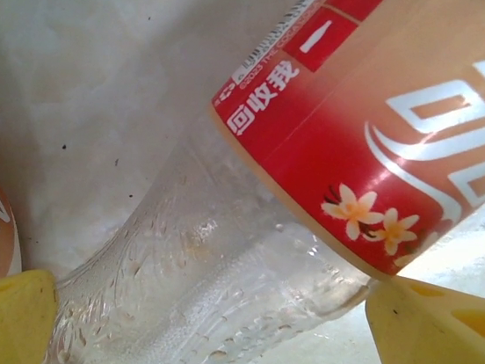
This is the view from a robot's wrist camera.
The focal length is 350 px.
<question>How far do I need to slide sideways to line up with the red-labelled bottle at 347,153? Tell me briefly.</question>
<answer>My estimate is 2.3 cm to the right.</answer>
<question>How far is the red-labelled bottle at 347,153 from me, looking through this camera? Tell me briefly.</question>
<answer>I'd estimate 5.9 cm.</answer>
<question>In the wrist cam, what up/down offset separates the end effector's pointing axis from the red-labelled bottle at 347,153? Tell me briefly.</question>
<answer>The red-labelled bottle at 347,153 is 4.8 cm up.</answer>
